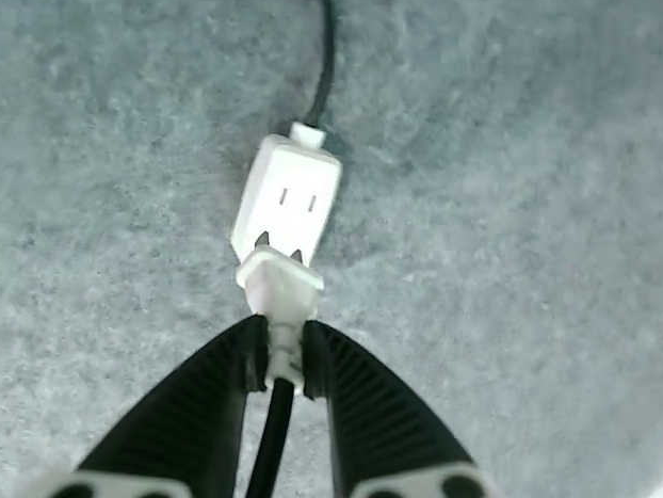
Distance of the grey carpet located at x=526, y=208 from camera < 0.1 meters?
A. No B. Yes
A. No
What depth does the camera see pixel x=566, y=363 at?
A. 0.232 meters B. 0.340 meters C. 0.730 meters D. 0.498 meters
B. 0.340 meters
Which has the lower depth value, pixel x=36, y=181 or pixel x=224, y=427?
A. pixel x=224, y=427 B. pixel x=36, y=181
A. pixel x=224, y=427
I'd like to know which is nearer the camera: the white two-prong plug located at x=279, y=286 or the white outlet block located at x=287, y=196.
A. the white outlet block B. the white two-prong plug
B. the white two-prong plug
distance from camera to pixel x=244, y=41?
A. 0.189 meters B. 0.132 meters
A. 0.189 meters
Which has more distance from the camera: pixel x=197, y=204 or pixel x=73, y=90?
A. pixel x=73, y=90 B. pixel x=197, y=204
B. pixel x=197, y=204
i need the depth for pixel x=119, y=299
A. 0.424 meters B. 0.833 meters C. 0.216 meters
C. 0.216 meters
